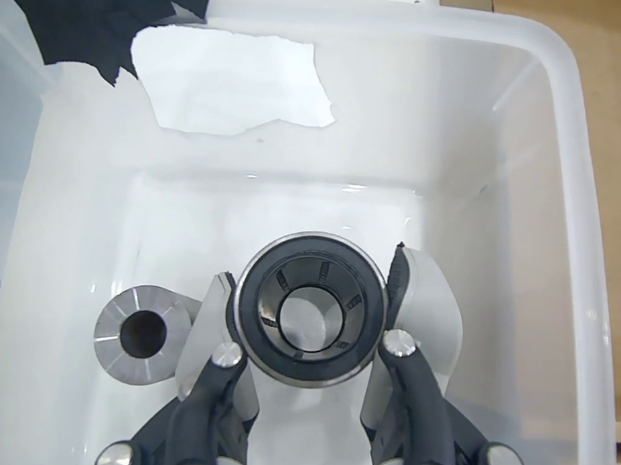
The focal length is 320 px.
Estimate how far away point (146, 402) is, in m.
0.164
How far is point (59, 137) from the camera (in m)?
0.134
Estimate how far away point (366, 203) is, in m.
0.190
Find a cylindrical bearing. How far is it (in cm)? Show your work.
Position in the image: (143, 329)
Edges: (122, 381), (158, 286)
Size in pixels = √((158 - 122)² + (381 - 286)²) = 102 px
Physical size ≈ 3.8 cm
Depth = focal length × physical size / size in pixels = 320 × 3.8 / 102 = 11.9 cm
